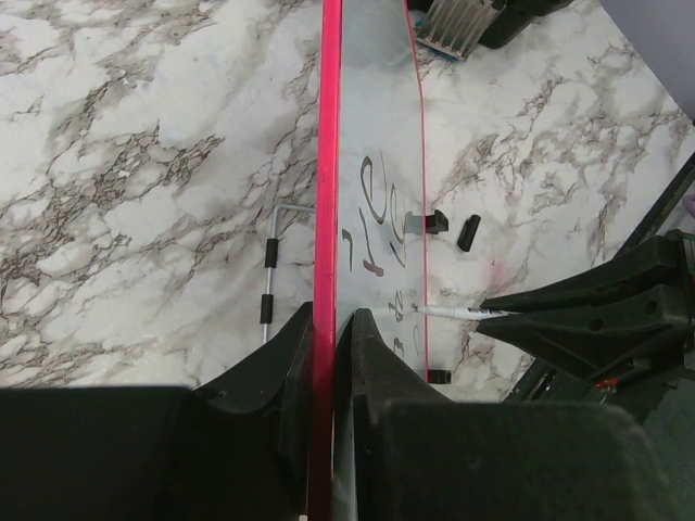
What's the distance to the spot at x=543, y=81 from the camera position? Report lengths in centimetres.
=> It's roughly 52.9 centimetres from the lens.
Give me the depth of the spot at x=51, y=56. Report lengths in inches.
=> It's 14.1 inches away.
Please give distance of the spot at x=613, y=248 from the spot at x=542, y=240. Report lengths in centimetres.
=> I get 10.8 centimetres.
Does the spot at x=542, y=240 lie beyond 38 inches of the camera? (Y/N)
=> N
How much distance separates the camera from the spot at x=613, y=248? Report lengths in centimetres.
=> I'd estimate 51.7 centimetres.
